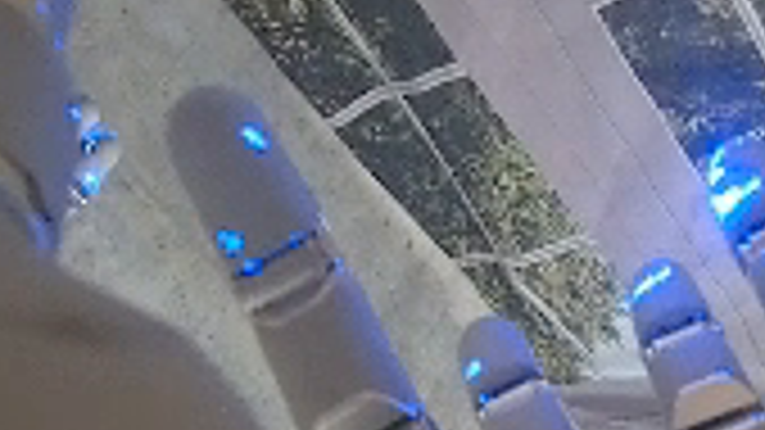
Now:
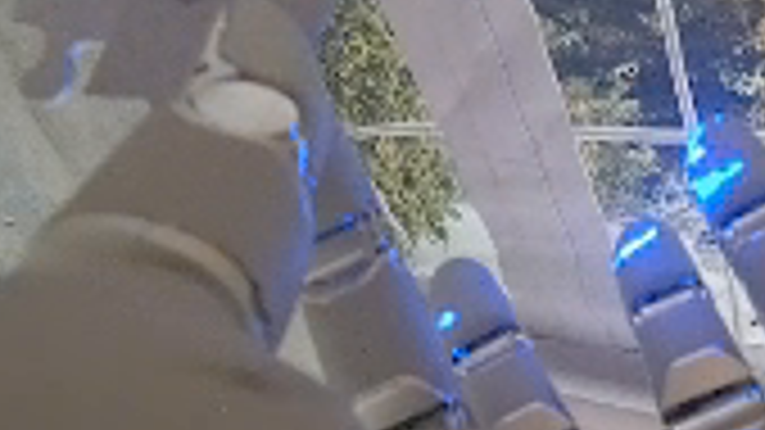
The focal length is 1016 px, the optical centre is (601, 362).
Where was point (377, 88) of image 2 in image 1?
[531, 217]
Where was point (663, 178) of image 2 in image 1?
out of view
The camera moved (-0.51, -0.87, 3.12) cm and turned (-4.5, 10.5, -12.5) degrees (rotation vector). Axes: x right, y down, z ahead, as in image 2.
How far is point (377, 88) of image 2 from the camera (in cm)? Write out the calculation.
In image 1: (531, 217)
Lens distortion: small, but non-square pixels can throw off triangulation
Depth by eye ≈ 92.1 cm
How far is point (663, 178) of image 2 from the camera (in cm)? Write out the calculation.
In image 1: out of view, so can't triangulate
Depth by eye ≈ 82.1 cm
